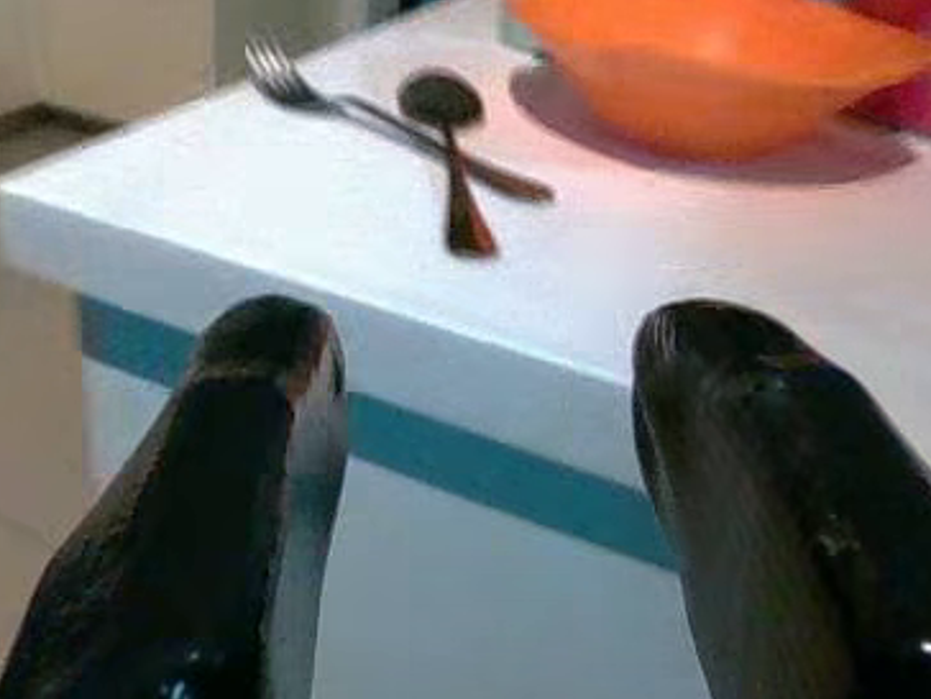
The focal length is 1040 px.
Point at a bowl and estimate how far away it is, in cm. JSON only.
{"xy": [730, 39], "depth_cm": 54.2}
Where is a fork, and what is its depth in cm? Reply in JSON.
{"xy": [274, 78], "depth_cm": 51.0}
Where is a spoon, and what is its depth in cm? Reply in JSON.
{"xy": [436, 96], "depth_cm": 50.1}
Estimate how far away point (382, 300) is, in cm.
33.0
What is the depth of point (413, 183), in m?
0.422
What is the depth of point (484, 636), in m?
0.378
